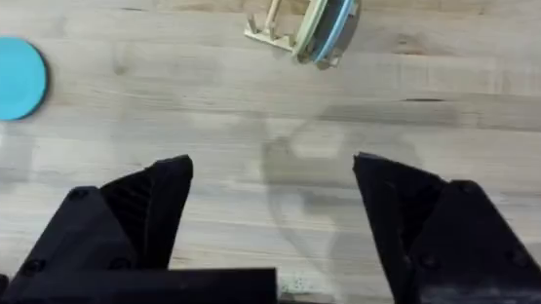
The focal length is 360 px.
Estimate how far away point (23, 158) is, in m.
0.496
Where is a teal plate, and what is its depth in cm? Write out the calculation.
Location: (5, 77)
Edge pixels: (8, 37), (8, 120)
Apparent size = 120 - 37 = 83 px
Real size ≈ 11.4 cm
Distance = focal length * real size / apparent size = 360 * 11.4 / 83 = 49.4 cm
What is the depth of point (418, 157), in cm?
46.2
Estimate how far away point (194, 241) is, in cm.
48.3
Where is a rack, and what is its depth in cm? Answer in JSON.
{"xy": [281, 16], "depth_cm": 46.9}
